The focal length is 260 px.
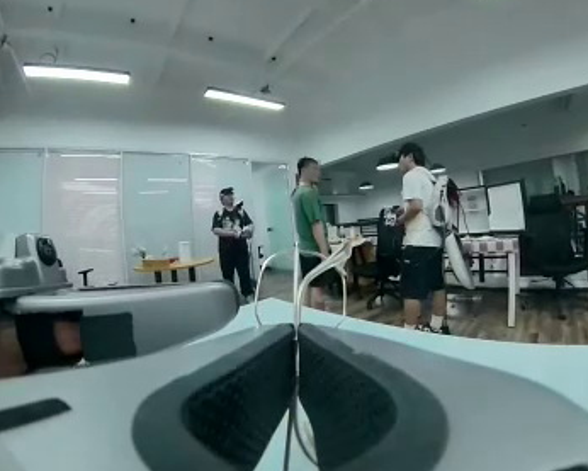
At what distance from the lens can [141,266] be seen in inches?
103.65

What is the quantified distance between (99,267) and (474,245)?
4.393 metres

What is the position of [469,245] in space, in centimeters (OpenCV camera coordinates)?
(150.9, 12.0, 196.7)

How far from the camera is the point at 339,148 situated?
4237 mm

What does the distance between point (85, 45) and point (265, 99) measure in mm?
2574

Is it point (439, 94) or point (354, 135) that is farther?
point (354, 135)

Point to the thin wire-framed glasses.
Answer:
(289, 424)

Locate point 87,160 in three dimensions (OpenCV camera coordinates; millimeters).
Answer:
(-2943, -982, 2962)

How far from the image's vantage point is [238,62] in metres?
3.238

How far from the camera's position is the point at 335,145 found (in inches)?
168.51

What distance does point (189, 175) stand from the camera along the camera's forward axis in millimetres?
3933

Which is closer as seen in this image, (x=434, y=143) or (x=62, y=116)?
(x=62, y=116)

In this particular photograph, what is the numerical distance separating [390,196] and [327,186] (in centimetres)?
157.7

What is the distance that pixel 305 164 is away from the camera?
7.669 ft

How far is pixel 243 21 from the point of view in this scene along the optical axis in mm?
2582

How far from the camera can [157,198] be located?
3617mm

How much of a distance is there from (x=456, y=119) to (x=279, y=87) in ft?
9.793

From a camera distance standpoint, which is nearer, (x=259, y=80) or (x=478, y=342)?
(x=478, y=342)
